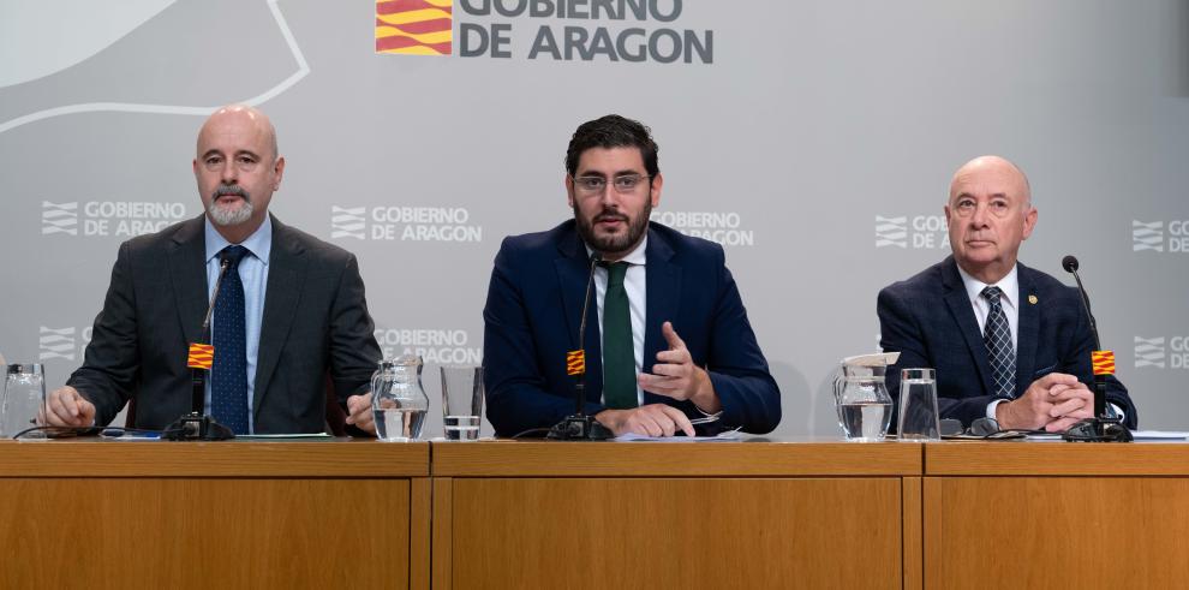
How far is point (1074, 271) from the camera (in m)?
2.617
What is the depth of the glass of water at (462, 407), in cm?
250.0
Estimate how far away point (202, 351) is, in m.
2.203
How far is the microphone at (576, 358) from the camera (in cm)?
228.3
